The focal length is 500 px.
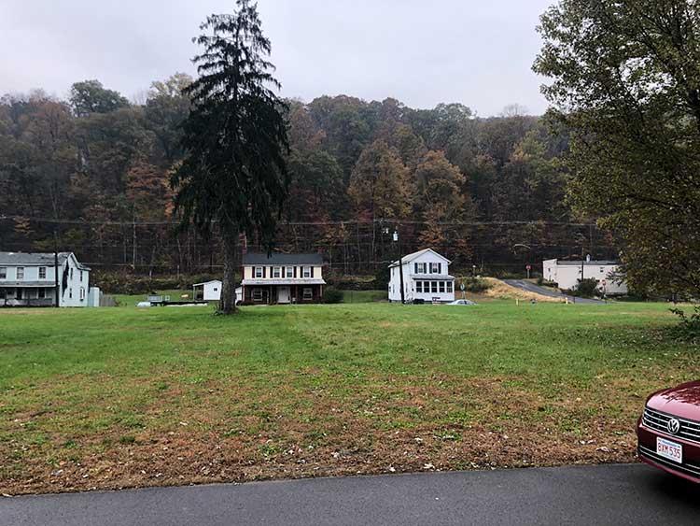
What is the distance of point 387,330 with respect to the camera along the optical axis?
56.2ft

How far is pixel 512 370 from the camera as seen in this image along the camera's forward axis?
9.76 metres

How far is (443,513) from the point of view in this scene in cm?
394

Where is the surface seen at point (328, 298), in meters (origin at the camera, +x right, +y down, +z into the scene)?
(-2.58, 4.18, 59.16)

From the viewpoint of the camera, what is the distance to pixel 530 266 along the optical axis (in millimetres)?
78812

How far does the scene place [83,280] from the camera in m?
58.7

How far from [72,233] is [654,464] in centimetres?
8564

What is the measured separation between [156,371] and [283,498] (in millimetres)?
6881

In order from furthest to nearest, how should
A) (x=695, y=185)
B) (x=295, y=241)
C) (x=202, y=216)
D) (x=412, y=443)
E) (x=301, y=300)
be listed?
(x=295, y=241)
(x=301, y=300)
(x=202, y=216)
(x=695, y=185)
(x=412, y=443)

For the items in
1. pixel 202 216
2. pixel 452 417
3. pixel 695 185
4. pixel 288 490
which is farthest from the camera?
pixel 202 216

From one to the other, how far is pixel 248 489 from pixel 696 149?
13674 millimetres

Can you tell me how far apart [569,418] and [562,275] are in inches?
2611

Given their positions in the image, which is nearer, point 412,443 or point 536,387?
point 412,443

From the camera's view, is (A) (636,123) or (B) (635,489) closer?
(B) (635,489)

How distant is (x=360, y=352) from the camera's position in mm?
12242

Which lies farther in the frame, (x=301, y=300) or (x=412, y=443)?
(x=301, y=300)

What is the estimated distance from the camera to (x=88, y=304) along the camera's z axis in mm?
58875

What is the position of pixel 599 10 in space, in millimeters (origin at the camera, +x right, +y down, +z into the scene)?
(6755, -6818, 13586)

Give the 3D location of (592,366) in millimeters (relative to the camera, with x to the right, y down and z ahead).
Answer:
(4823, 2063, 10000)

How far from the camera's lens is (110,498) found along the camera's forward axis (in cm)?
424

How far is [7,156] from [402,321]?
83348 millimetres

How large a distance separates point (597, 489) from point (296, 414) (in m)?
3.71

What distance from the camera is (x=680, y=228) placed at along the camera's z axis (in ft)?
42.0
